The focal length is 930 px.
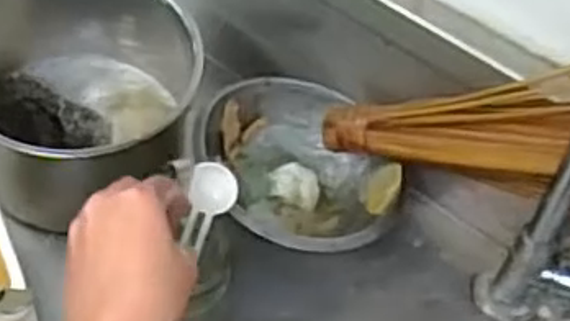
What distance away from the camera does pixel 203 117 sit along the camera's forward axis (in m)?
0.658

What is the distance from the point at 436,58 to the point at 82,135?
25.5 centimetres

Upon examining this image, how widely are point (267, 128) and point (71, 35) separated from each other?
16.1 cm

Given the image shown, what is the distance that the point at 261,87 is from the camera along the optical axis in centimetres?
68.6

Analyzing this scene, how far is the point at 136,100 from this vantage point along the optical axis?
2.404 feet

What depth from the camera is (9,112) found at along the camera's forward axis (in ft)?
2.264

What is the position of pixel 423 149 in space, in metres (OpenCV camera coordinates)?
(0.093, -0.007, 0.639)

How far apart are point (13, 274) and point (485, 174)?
0.323 meters

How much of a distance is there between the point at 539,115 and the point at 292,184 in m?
0.191

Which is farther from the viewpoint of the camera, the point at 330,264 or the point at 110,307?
the point at 330,264

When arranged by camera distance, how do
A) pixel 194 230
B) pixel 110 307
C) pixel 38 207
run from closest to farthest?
1. pixel 110 307
2. pixel 194 230
3. pixel 38 207

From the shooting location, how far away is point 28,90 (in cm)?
69.1

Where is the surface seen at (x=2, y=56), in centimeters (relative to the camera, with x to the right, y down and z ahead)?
(-20.1, -7.4, 64.8)

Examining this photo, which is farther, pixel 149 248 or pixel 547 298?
pixel 547 298

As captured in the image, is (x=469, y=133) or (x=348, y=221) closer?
(x=469, y=133)

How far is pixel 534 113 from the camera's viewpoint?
0.584 metres

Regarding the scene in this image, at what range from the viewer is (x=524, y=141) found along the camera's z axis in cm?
58.7

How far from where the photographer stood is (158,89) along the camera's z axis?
2.426 ft

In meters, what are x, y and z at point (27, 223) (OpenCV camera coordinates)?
(-0.184, 0.045, 0.652)

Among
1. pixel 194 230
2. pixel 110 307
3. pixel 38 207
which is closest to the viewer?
pixel 110 307

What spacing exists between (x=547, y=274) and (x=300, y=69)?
0.784ft

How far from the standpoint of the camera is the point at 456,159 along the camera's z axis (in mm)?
624

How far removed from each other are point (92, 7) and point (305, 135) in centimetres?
18.5
